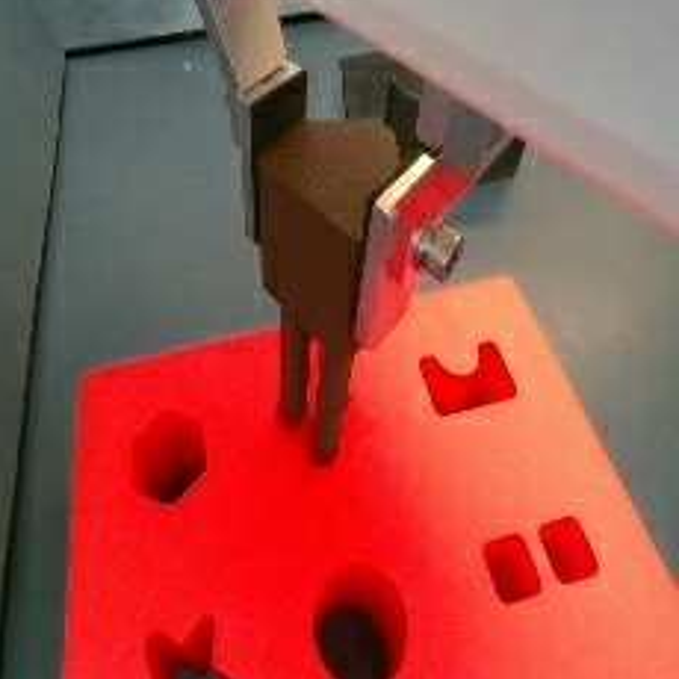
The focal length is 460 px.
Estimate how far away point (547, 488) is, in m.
0.195
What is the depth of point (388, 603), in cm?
18.9
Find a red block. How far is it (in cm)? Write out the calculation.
Pixel: (503, 571)
Edges: (75, 506), (630, 506)
Size in pixels = 630 − 75 = 555 px
Physical size ≈ 23.3 cm
Depth = focal length × physical size / size in pixels = 460 × 23.3 / 555 = 19.3 cm
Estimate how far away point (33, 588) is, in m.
0.226
